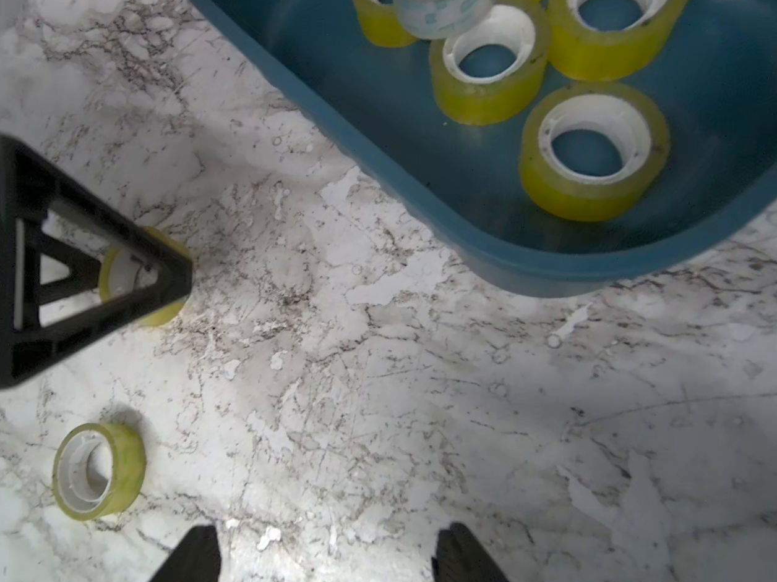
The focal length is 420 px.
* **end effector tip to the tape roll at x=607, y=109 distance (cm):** 17.6
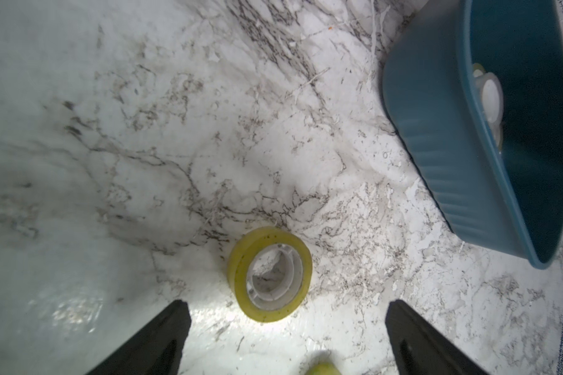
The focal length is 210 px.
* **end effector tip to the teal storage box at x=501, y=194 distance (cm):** 16.5
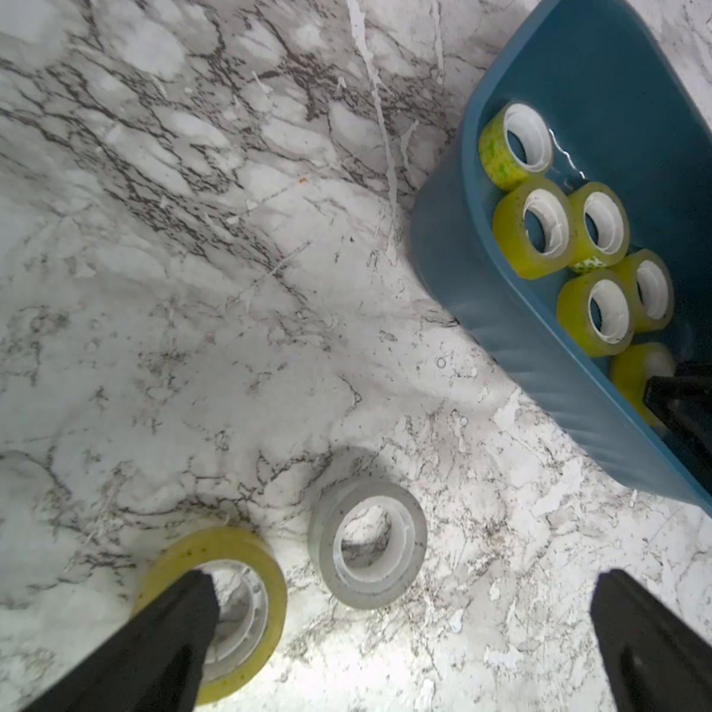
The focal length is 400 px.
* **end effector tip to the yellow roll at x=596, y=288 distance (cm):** 19.8
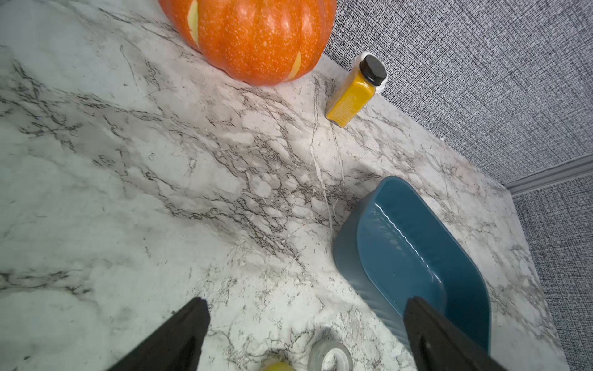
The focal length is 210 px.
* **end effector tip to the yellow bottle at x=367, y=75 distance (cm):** 29.6
